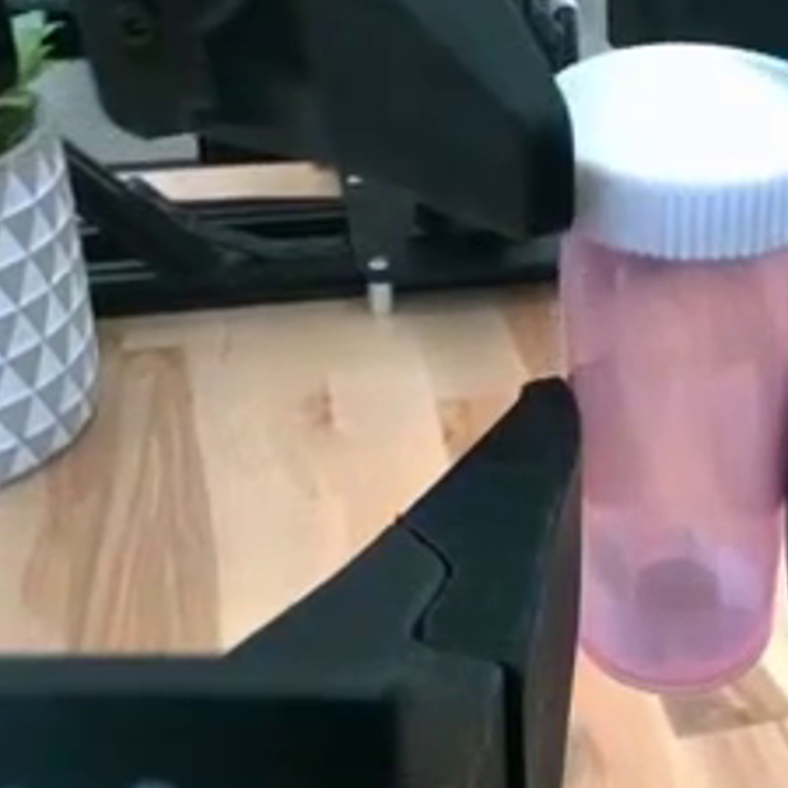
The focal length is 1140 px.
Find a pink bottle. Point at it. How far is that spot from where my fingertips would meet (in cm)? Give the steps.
Where the fingertips would meet: pixel (670, 428), depth ≈ 10.9 cm
Pink bottle: pixel (712, 127), depth ≈ 8.9 cm
Ahead = object depth − fingertip depth = 8.9 − 10.9 = -2.0 cm
Right of the fingertips ≈ 0.1 cm
Down from the fingertips ≈ -2.7 cm
Straight-line distance = √(ahead² + right² + down²) = √((-2.0)² + 0.1² + (-2.7)²) = 3.4 cm
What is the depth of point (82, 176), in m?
0.517
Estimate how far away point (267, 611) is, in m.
0.377
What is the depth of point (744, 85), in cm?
9.5
